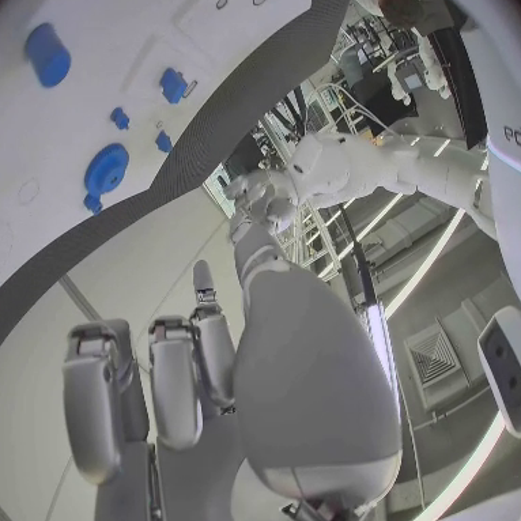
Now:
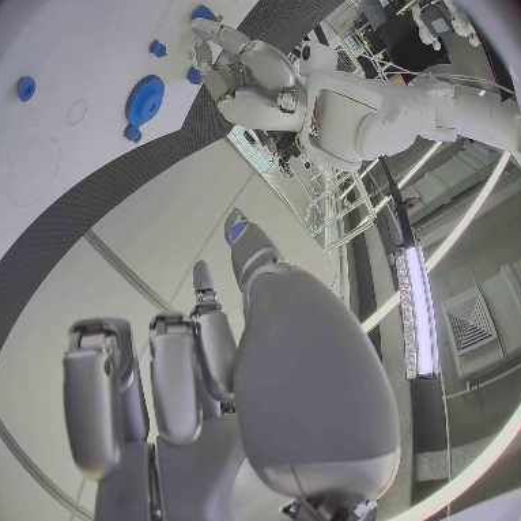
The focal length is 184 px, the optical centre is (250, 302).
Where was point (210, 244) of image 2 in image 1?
[176, 291]
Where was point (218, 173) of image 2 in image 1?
[188, 219]
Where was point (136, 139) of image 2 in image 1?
[97, 209]
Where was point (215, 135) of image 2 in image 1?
[188, 187]
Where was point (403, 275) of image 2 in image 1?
[365, 334]
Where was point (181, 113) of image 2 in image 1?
[148, 177]
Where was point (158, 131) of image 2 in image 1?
[122, 195]
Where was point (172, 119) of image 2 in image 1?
[138, 182]
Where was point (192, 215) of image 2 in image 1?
[159, 260]
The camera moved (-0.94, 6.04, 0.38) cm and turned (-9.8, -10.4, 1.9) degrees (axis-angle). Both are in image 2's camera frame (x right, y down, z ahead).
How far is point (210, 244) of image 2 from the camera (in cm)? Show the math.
In image 1: (176, 291)
Lens distortion: too large to triangulate
Depth ≈ 110.8 cm
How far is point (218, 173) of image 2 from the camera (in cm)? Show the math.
In image 1: (188, 219)
Lens distortion: too large to triangulate
Depth ≈ 108.3 cm
